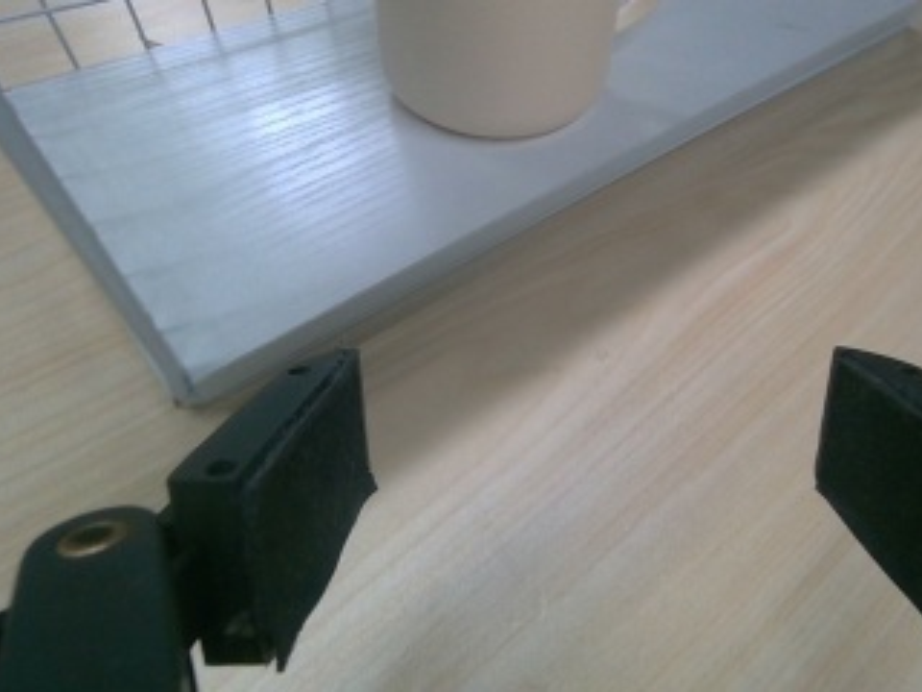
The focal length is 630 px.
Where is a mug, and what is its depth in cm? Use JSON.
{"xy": [497, 64], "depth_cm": 19.6}
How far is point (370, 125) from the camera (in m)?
0.22
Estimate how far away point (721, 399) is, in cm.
18.5
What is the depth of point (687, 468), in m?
0.17
